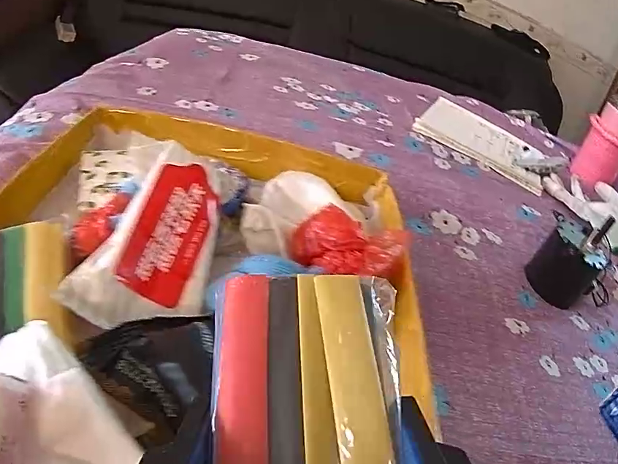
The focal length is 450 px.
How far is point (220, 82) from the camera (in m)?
0.496
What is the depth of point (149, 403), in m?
0.166
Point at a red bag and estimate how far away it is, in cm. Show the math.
Position in the image: (333, 242)
Opposite edges: (296, 228), (402, 261)
Apparent size = √((402 - 296)² + (261 - 228)²) = 111 px
Real size ≈ 6.4 cm
Depth = focal length · real size / apparent size = 450 · 6.4 / 111 = 25.9 cm
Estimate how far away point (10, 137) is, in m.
0.299
